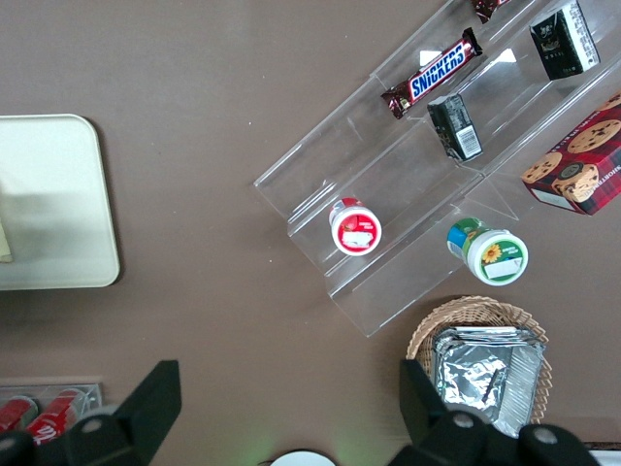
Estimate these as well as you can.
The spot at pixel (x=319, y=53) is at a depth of 51.5 cm.
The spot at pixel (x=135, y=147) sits 54.0 cm from the camera.
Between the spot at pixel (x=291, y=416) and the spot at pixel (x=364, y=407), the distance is 12.6 cm.
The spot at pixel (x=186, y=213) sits 56.7 cm from the camera.
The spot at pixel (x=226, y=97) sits 52.5 cm from the camera.
